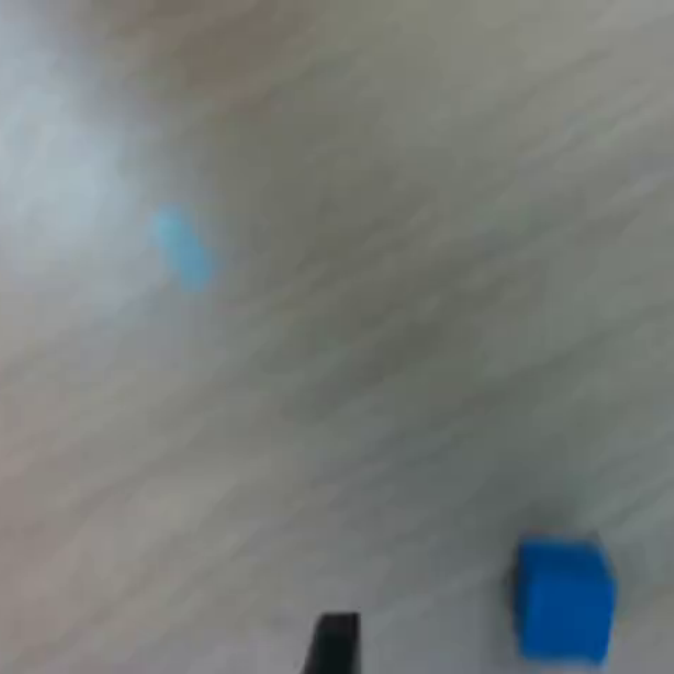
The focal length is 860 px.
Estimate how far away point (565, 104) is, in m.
0.248
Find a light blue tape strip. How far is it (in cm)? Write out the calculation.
Pixel: (190, 259)
Opposite edges: (158, 212), (207, 285)
Span in the image = √((207 - 158)² + (285 - 212)²) = 88 px
True span ≈ 2.5 cm
Distance = focal length × true span / span in the image = 860 × 2.5 / 88 = 24.4 cm
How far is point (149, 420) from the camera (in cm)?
26.5
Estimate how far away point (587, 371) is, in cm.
26.2
